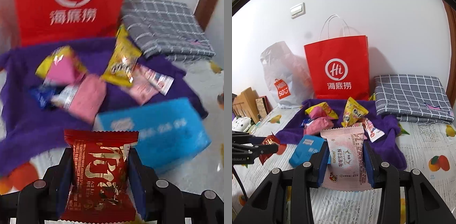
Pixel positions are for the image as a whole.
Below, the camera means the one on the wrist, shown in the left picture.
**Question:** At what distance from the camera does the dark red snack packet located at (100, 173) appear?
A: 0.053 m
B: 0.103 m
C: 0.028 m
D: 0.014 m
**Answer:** B

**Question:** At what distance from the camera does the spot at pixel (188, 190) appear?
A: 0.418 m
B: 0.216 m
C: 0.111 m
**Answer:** B

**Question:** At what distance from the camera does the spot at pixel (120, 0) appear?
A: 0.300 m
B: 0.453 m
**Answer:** A

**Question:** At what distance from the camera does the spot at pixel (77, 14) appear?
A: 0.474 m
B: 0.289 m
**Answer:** B

